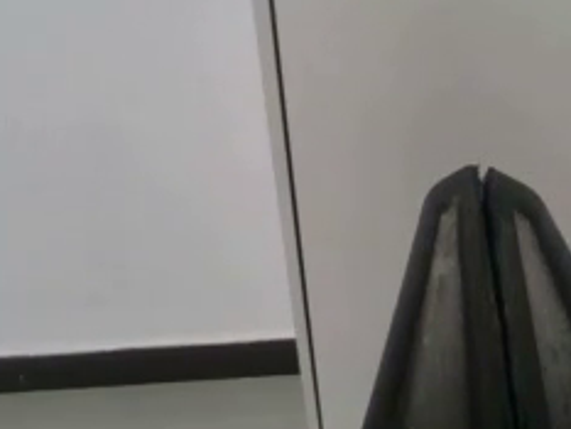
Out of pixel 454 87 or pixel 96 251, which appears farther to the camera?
pixel 96 251

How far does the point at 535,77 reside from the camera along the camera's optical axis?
48.6 cm

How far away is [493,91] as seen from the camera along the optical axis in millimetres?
492

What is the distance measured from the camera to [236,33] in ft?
2.566

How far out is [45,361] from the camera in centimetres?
111.0

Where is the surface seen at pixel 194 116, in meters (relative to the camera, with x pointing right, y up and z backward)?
(-0.089, 0.100, -0.855)

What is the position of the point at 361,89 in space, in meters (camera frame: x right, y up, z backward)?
(0.047, 0.075, -0.487)

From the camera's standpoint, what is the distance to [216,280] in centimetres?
101.8

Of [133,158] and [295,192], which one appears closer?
[295,192]

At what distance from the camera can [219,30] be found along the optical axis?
2.592 ft

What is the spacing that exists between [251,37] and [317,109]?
0.321 metres

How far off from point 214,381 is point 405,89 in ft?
2.420

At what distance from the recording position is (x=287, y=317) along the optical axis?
1.067 m

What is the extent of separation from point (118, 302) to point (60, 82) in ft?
1.050

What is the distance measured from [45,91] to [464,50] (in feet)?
1.642

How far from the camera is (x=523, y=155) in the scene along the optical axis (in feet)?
1.730

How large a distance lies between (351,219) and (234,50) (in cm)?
30.8

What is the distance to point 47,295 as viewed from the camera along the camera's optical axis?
40.76 inches

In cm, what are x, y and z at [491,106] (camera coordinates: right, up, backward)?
(13.2, 6.9, -50.0)

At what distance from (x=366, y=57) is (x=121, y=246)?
574mm
